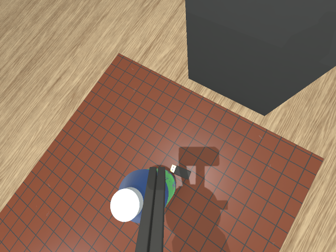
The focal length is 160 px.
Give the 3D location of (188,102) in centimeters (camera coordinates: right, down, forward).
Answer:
(4.7, -5.3, 37.3)

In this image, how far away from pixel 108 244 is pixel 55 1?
2013 millimetres

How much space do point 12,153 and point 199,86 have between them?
1404 mm

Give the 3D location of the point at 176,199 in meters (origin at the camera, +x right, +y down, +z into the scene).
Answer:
(0.017, 0.146, 0.327)

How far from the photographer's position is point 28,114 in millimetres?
1237

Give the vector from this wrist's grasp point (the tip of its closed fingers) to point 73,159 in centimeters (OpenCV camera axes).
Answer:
(-21.1, 4.5, 26.5)

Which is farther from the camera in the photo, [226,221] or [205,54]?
[205,54]

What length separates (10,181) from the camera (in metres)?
1.125

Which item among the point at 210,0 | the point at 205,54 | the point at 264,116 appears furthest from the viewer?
the point at 264,116

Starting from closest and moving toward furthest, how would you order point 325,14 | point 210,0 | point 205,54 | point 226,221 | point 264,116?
point 226,221
point 325,14
point 210,0
point 205,54
point 264,116

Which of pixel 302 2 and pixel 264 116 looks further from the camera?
pixel 264 116

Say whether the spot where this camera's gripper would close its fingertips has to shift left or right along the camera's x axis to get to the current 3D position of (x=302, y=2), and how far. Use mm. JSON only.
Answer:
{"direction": "right", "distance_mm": 341}

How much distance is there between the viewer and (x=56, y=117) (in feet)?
3.916

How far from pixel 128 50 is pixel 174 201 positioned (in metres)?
1.213

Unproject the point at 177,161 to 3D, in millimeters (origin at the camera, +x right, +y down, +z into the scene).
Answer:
(19, 74, 345)

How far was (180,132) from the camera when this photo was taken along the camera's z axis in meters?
0.358

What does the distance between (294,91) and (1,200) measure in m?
1.804

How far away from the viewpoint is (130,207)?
160mm

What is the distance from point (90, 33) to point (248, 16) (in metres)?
1.279

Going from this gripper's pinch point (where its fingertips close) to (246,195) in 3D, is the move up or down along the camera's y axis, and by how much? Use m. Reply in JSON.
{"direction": "down", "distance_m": 0.098}

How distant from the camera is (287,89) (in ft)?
2.285

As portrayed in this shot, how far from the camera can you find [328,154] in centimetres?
89.3

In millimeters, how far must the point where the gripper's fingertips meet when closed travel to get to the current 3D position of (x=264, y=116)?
1058

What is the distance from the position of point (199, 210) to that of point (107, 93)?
0.334 metres

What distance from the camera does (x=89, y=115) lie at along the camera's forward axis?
0.401m

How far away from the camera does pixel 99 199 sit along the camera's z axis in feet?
1.143

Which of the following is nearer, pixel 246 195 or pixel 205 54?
pixel 246 195
